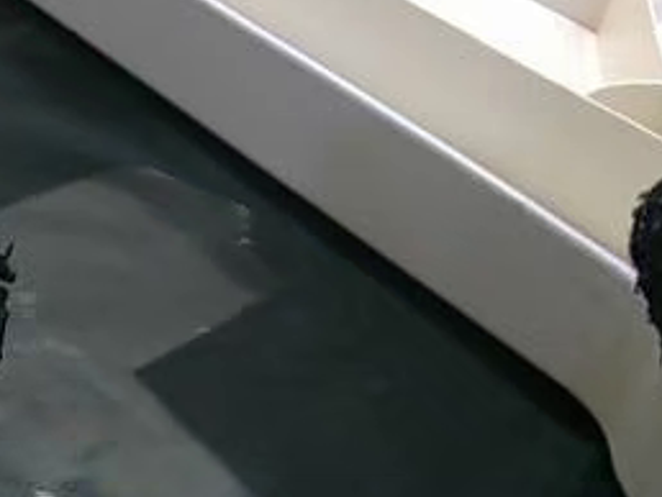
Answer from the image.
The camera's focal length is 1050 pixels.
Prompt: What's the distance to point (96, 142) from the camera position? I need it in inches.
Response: 11.3 in.

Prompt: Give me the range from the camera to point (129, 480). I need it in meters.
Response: 0.211 m.

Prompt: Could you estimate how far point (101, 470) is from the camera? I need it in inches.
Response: 8.3 in.

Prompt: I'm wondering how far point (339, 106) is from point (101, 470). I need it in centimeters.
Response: 10.5 cm.

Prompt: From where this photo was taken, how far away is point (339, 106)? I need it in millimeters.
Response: 260 mm.

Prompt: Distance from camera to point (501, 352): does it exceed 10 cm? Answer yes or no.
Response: Yes.

